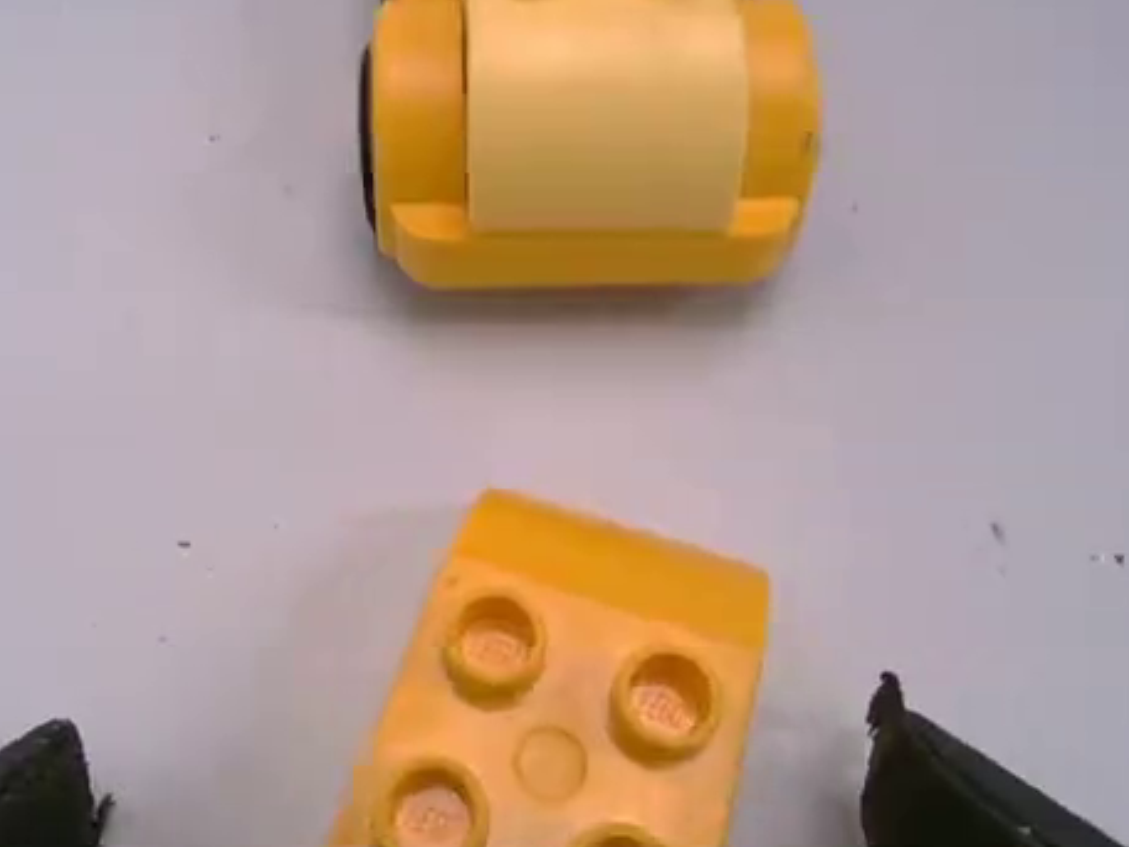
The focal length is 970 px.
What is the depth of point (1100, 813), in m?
0.101
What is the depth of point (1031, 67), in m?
0.164
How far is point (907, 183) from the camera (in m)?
0.150
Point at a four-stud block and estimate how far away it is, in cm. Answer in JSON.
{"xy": [581, 737], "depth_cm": 8.4}
